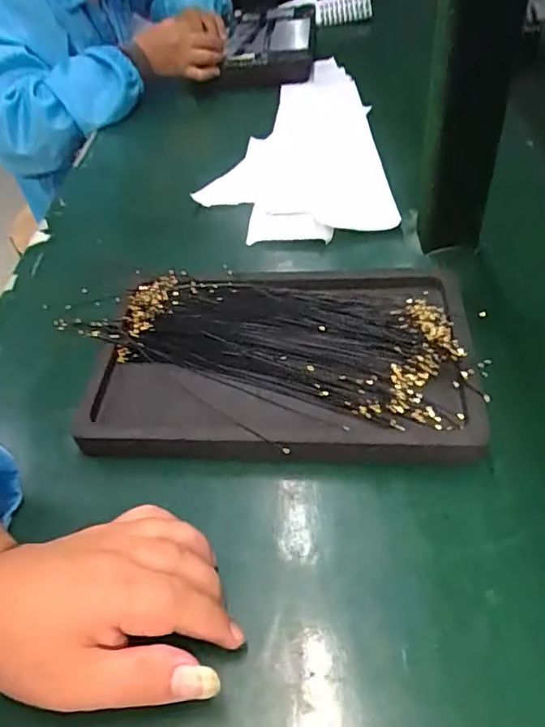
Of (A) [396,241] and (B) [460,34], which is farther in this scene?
(A) [396,241]

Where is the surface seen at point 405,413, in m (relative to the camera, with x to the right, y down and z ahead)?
(0.080, 0.030, 0.328)

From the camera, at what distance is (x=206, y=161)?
798mm

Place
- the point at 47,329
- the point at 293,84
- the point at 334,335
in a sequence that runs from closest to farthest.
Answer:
the point at 334,335 < the point at 47,329 < the point at 293,84

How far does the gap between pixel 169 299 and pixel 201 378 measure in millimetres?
71

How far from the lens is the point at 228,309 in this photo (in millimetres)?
396

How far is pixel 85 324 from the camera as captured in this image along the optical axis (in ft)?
1.31

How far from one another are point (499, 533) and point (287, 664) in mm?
127

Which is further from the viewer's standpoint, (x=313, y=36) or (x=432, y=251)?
(x=313, y=36)

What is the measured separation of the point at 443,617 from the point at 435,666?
23mm

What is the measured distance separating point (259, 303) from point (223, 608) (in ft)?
0.71

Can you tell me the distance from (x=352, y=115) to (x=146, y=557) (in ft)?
1.93

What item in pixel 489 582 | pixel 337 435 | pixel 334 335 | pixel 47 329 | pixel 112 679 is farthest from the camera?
pixel 47 329

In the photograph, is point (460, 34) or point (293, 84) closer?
point (460, 34)

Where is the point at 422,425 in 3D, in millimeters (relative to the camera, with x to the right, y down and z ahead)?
(88, 36, 321)

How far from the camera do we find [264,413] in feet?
1.10

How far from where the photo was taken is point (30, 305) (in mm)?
423

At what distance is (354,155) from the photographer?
2.413 ft

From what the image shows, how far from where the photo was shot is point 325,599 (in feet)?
0.90

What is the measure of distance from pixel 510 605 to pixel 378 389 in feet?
0.44

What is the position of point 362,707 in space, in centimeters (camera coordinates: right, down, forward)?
(3.9, 15.1, 24.2)

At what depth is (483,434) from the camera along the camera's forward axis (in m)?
0.31

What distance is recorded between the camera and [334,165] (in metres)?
0.74
